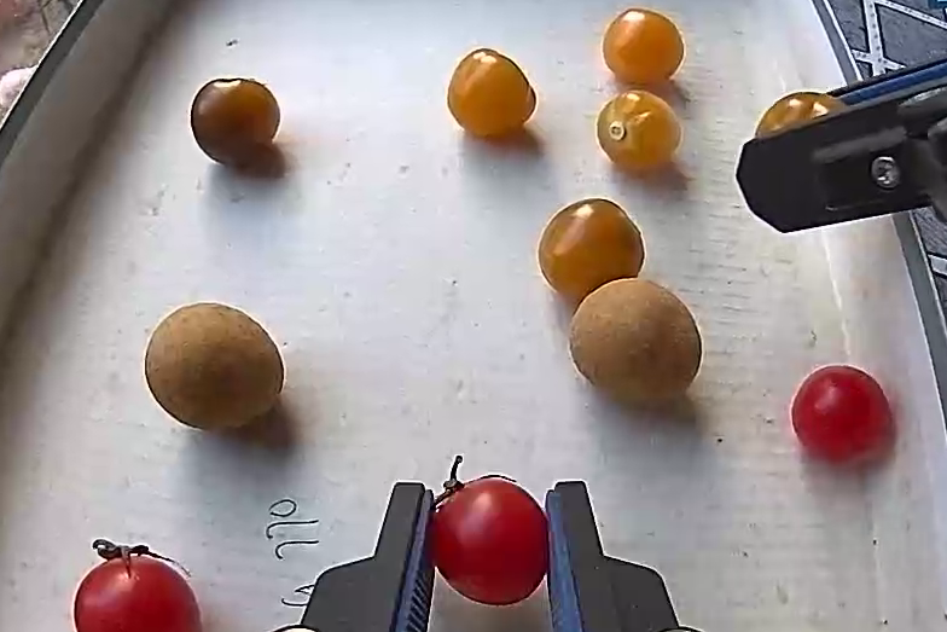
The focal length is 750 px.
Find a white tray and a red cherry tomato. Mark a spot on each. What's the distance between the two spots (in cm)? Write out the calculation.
White tray: at (45, 334), depth ≈ 15.7 cm
Red cherry tomato: at (489, 539), depth ≈ 11.2 cm
Difference in the image plane ≈ 11.1 cm
Depth difference = 15.7 - 11.2 = 4.5 cm
Distance = sqrt(difference in the image plane^2 + depth difference^2) = sqrt(11.1^2 + 4.5^2) = 12.0 cm
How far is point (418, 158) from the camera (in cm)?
18.4
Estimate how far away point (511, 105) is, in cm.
17.8
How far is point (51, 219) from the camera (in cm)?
17.2
